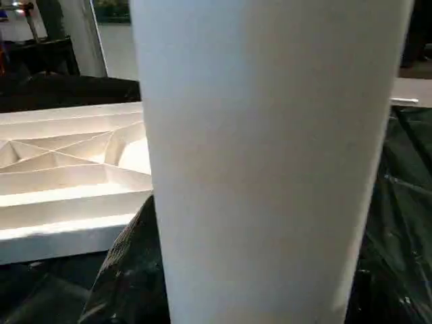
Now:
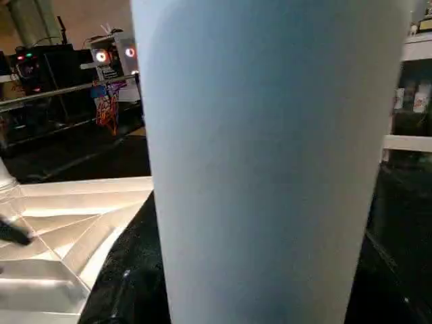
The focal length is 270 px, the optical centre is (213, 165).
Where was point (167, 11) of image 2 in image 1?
out of view
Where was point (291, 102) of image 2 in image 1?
out of view
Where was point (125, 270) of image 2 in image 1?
on the gripper
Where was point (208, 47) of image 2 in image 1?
out of view
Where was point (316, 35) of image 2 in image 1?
out of view
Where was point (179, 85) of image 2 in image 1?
out of view
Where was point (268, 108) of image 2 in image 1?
out of view
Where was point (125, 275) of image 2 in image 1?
on the gripper
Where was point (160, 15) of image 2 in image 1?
out of view
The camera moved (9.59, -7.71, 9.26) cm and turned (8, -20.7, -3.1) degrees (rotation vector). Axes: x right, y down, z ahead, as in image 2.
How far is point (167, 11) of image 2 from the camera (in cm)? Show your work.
In image 1: out of view, so can't triangulate
Estimated depth: about 4.3 cm
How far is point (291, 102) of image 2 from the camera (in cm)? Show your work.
In image 1: out of view, so can't triangulate
Estimated depth: about 4.3 cm
